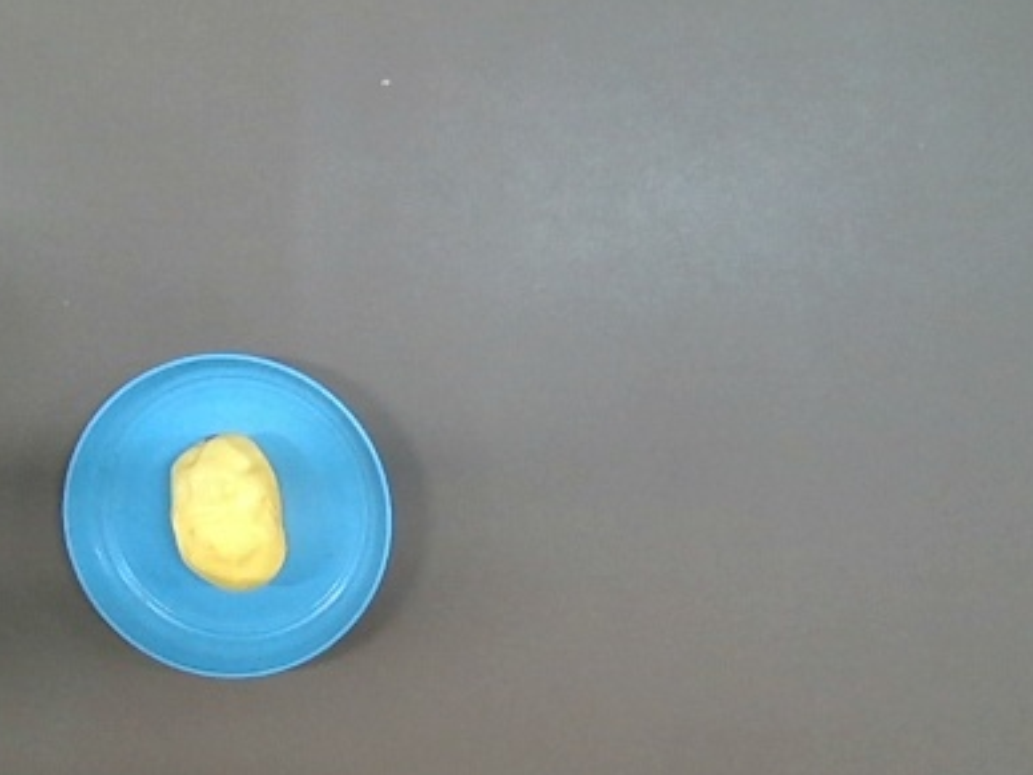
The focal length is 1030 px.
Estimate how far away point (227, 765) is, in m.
0.662
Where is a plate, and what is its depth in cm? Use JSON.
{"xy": [206, 629], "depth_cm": 63.7}
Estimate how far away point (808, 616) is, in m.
0.638
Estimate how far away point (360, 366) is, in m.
0.620
